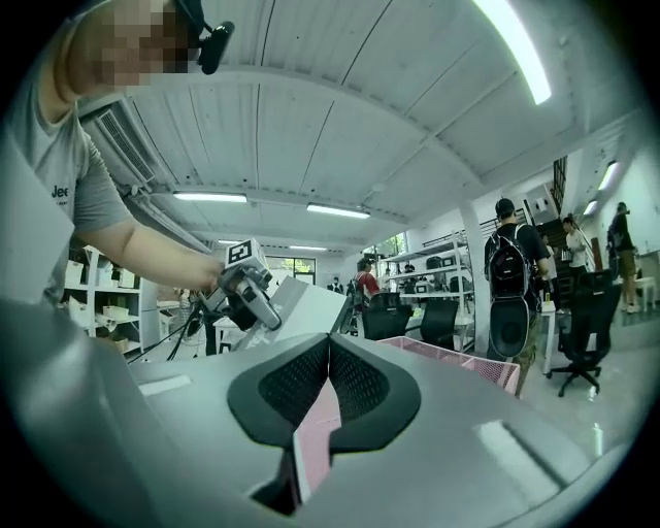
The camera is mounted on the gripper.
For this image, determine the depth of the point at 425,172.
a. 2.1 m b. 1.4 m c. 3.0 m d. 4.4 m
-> a
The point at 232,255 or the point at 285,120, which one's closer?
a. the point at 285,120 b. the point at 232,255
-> b
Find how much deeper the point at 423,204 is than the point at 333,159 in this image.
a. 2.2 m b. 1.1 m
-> b
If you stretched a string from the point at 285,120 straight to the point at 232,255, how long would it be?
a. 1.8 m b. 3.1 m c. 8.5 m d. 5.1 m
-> a
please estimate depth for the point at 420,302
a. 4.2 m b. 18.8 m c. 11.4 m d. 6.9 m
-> a
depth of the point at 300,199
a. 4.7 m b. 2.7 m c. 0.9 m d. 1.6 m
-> b
